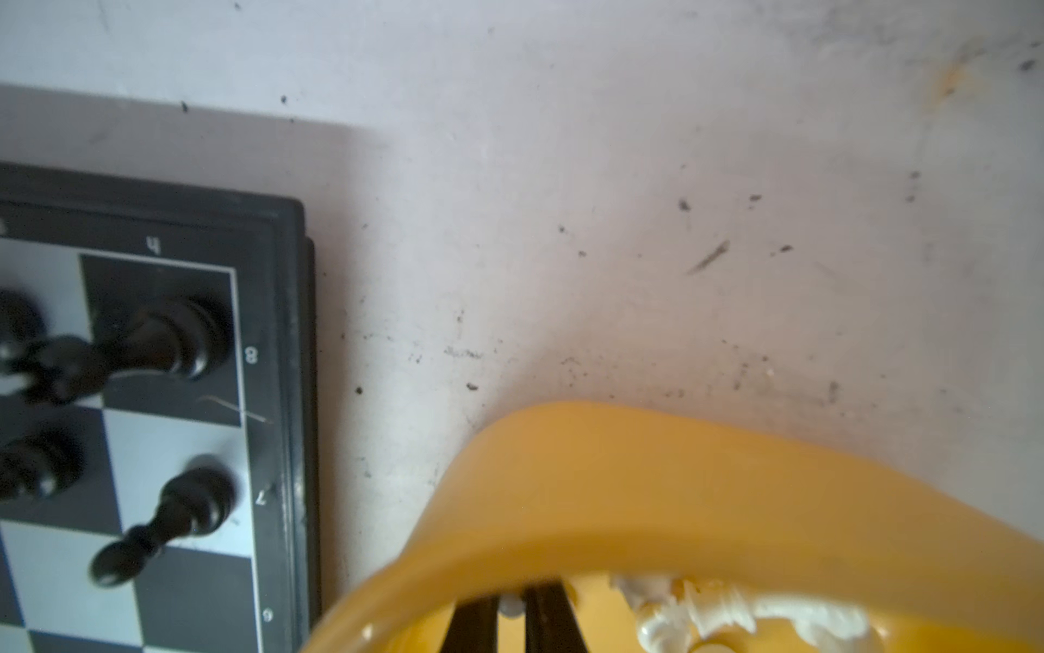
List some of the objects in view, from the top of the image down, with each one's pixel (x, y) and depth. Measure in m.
- chess board: [87, 251]; 0.081 m
- black chess piece: [196, 501]; 0.086 m

